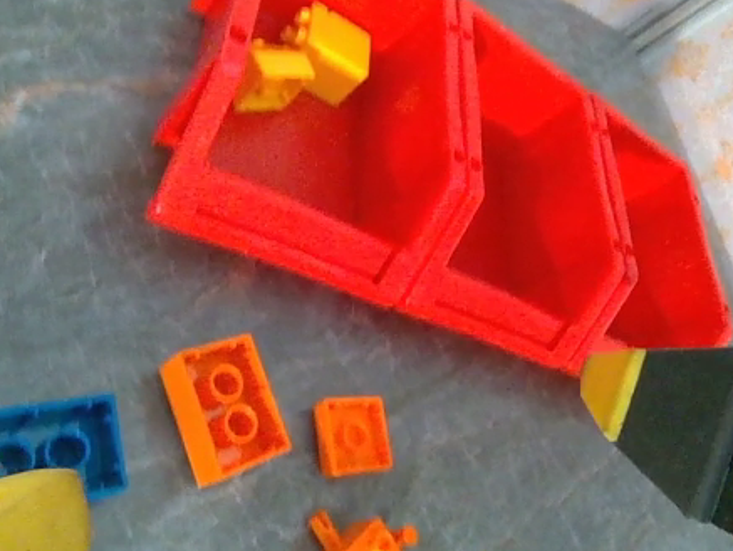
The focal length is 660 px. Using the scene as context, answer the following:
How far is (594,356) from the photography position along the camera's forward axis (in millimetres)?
251

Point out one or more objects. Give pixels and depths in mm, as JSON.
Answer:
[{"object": "red tray", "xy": [306, 212], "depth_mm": 277}, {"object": "orange bricks", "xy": [223, 410], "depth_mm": 255}]

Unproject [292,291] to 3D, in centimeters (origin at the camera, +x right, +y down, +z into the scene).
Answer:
(-3.4, 0.7, 31.5)

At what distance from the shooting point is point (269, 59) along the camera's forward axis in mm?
313

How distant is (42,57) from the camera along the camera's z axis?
0.925ft

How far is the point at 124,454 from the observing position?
0.794ft

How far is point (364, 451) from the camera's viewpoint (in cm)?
29.5

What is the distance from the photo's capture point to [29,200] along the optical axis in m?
0.255

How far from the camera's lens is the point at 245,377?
263mm

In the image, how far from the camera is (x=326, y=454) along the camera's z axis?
0.921 feet

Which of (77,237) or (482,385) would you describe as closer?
(77,237)

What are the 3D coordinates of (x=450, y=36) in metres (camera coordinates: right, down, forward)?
(0.044, -0.125, 0.339)

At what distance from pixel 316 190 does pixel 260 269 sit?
61mm

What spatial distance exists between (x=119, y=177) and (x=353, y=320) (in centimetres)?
12.6

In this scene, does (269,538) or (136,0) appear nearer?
(269,538)

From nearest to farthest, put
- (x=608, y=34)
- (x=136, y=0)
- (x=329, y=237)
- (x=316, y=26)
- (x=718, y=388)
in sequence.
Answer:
(x=718, y=388), (x=329, y=237), (x=136, y=0), (x=316, y=26), (x=608, y=34)

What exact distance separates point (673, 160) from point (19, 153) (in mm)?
413

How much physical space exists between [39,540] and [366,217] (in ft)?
0.871
